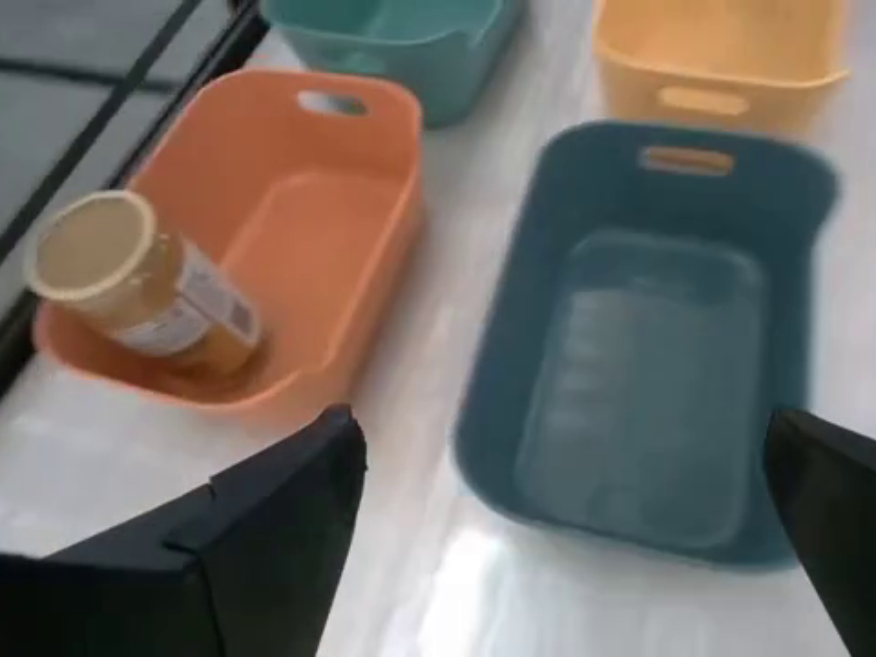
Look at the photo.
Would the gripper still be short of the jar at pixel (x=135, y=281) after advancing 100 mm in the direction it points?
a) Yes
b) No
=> a
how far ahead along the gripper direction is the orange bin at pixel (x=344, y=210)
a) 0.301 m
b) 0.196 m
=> a
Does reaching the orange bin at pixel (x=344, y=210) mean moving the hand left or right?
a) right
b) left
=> b
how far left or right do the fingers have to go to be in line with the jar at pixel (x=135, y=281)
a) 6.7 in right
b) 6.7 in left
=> b
